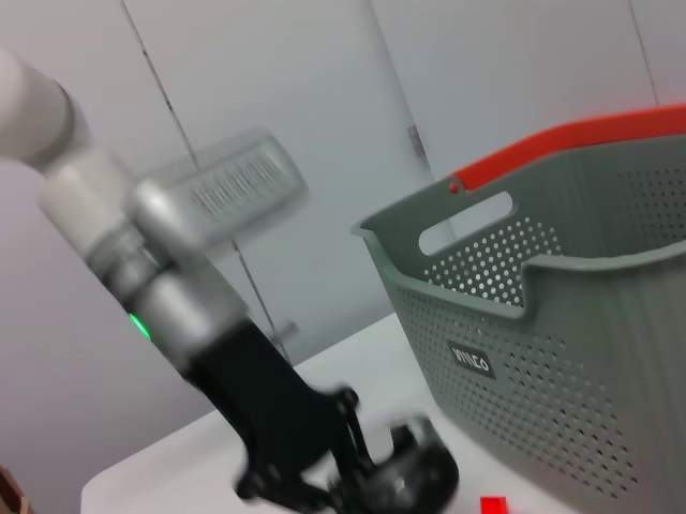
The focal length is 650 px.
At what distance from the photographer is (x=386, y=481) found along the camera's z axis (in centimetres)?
40.1

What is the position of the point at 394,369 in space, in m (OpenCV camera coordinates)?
(0.052, 0.123, 0.734)

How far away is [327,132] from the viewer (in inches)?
34.31

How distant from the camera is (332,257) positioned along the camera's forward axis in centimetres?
91.1

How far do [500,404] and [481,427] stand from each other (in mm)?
66

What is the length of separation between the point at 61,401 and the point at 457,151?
1.997 ft

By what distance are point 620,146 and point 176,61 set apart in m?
0.523

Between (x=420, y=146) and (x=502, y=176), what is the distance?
0.284 m

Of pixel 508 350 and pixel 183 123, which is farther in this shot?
pixel 183 123

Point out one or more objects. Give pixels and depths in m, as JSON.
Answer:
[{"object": "teacup", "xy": [417, 471], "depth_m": 0.400}, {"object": "bin", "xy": [557, 322], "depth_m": 0.339}]

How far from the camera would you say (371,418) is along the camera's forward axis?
0.653 metres

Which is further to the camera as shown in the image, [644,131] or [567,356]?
[644,131]

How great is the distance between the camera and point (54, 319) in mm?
830

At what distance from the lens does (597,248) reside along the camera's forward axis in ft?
2.196

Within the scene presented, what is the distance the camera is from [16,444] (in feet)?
2.793

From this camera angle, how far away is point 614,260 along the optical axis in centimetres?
28.7

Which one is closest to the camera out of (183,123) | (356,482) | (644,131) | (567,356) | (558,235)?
(567,356)

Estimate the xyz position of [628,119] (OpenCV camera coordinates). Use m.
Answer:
(0.244, -0.124, 0.572)
